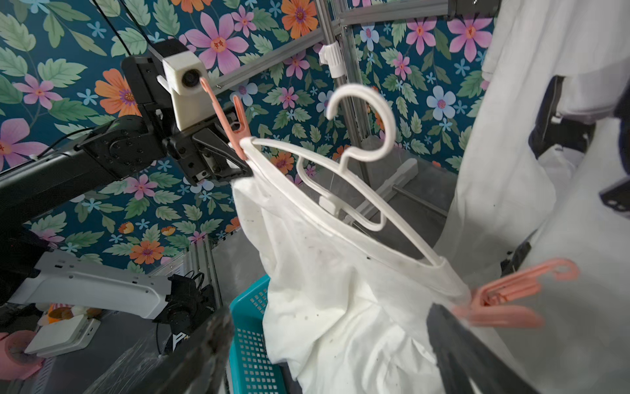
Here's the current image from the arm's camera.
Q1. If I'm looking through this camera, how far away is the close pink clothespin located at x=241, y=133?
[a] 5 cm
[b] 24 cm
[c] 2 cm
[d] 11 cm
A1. b

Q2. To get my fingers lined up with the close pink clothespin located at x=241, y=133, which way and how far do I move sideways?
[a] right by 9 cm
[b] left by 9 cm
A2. b

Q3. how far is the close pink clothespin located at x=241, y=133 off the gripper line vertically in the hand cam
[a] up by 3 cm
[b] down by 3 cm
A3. a

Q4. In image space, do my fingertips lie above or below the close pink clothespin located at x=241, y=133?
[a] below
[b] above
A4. a

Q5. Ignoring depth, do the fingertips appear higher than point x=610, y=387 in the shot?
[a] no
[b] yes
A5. b

